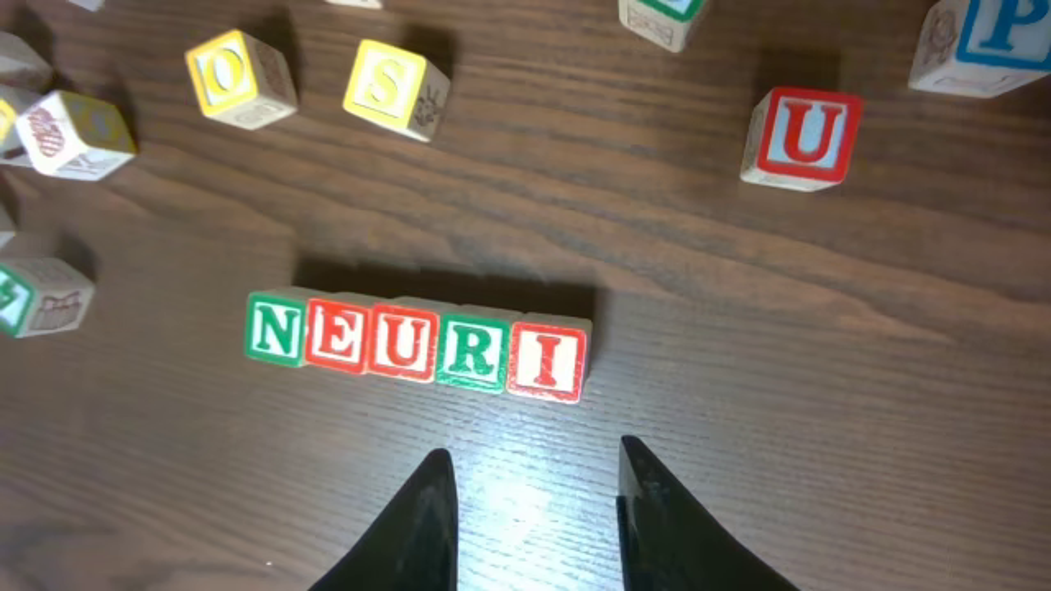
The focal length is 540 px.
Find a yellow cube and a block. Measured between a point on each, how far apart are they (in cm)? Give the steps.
Yellow cube: at (396, 97), depth ≈ 21.5 cm
Block: at (238, 68), depth ≈ 22.8 cm
Difference in the image plane ≈ 7.4 cm
Depth difference = 22.8 - 21.5 = 1.3 cm
Straight-line distance = sqrt(difference in the image plane^2 + depth difference^2) = sqrt(7.4^2 + 1.3^2) = 7.5 cm
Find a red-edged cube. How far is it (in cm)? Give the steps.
Position in the image: (549, 337)
Opposite edges: (544, 397), (552, 317)
Size in the image = sqrt((552 - 544)^2 + (397 - 317)^2) = 80 px
Physical size ≈ 3.2 cm
Distance from the camera = focal length * physical size / size in the image = 540 * 3.2 / 80 = 21.6 cm
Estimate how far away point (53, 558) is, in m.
0.315
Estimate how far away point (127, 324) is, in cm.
28.9
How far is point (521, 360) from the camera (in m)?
0.213
